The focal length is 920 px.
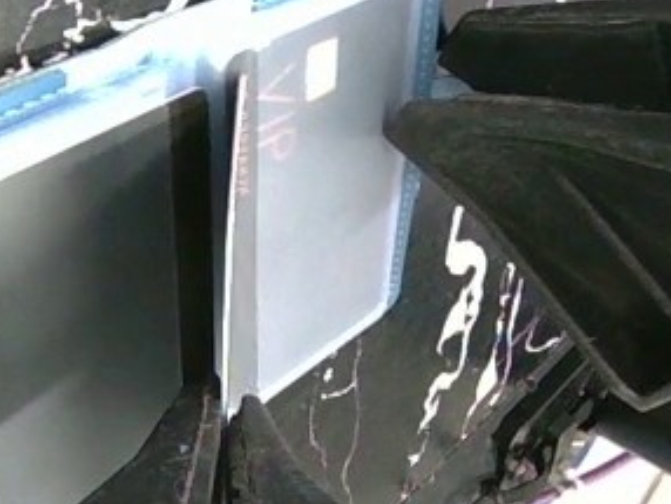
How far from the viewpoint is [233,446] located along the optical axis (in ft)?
0.381

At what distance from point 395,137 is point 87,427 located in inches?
3.57

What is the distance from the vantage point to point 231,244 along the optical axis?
17.5 centimetres

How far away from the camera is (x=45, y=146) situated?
0.436 feet

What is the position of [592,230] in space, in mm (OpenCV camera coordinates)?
(52, -4, 195)

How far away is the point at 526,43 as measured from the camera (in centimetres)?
21.0

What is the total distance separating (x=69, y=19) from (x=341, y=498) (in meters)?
0.203

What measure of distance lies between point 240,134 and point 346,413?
0.422 ft

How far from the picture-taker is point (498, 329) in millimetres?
345

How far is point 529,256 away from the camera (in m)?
0.204

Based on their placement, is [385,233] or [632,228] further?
[385,233]

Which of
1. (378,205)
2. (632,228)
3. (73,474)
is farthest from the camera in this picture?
(378,205)

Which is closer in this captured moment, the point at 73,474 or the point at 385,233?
the point at 73,474

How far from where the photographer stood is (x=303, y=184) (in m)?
0.191

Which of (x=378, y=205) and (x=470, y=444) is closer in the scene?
(x=378, y=205)

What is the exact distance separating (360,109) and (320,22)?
26 millimetres

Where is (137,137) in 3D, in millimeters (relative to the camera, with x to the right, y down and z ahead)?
(-32, -19, 147)

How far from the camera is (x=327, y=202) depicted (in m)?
0.201

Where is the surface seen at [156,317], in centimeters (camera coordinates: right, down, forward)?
(-3.3, 1.2, 16.6)

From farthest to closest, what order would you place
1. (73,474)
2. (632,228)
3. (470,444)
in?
(470,444)
(632,228)
(73,474)

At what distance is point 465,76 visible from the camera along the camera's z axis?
223 millimetres

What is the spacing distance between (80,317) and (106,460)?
0.036m

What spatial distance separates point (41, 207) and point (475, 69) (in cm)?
12.0
